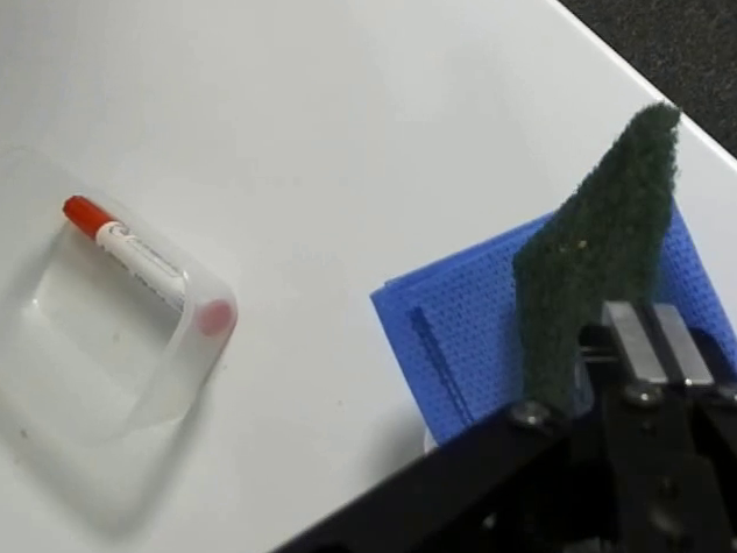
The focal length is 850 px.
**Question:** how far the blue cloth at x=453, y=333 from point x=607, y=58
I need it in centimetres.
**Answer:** About 15.7 cm.

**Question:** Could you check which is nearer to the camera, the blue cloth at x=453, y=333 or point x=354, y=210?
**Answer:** The blue cloth at x=453, y=333.

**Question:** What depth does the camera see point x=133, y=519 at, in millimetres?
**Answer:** About 492 mm.

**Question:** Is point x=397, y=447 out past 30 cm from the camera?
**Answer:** Yes.

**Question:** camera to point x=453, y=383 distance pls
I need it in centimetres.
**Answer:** About 33.2 cm.

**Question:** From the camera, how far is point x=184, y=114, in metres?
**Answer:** About 0.512 m.

